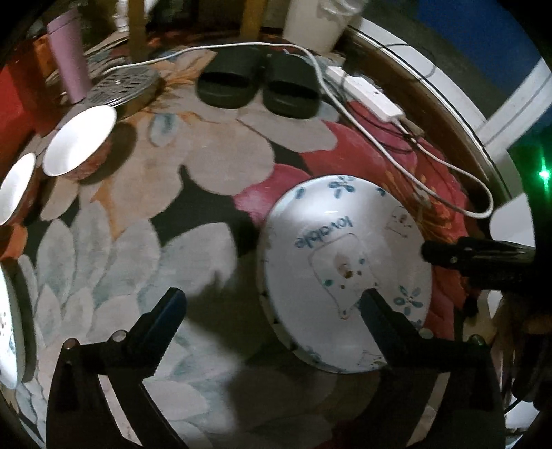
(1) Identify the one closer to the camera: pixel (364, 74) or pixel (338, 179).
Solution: pixel (338, 179)
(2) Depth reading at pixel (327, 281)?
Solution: roughly 18.6 cm
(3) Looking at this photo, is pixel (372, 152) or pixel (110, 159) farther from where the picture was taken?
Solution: pixel (372, 152)
